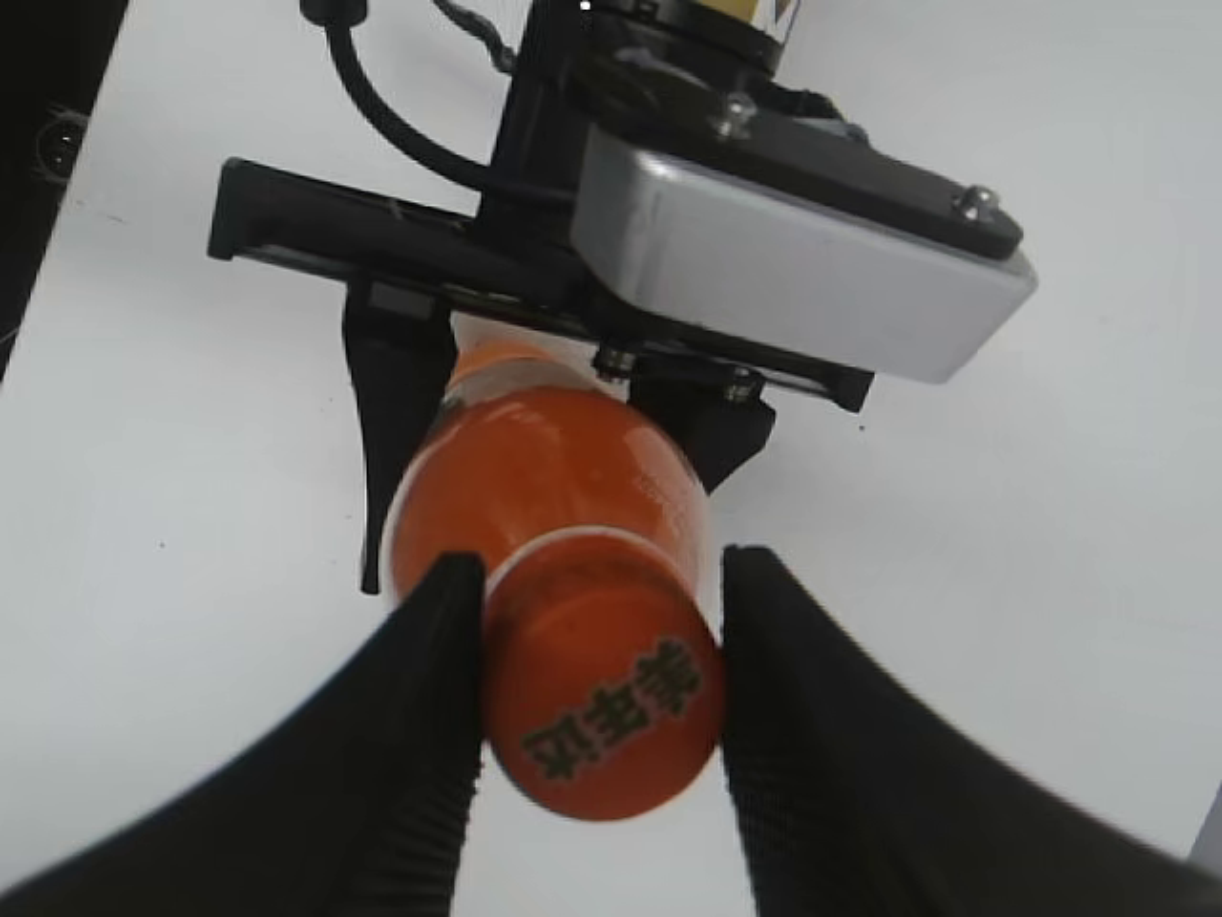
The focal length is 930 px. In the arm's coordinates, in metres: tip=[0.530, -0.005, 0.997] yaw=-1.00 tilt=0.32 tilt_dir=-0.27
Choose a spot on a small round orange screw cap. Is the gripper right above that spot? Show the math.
Small round orange screw cap: at (606, 713)
Spot straight below the gripper: (606, 620)
Gap right in the picture ≈ -0.005 m
Gap up in the picture ≈ -0.002 m
Picture right, in the arm's axes = (cos(yaw), sin(yaw)) = (cos(-1.00), sin(-1.00)) = (0.540, -0.841)
Picture up, in the arm's axes = (-sin(yaw), cos(yaw)) = (0.841, 0.540)
Move = gap right × picture right + gap up × picture up = -0.005 × (0.540, -0.841) + (-0.002) × (0.841, 0.540) = (-0.004, 0.003) m
Target = tip + move = (0.530, -0.005) + (-0.004, 0.003) = (0.526, -0.002) m
Distance to move = √((-0.004)² + 0.003²) = 0.005 m
Lined up (within 0.02 m)? 0.005 < 0.02, so yes
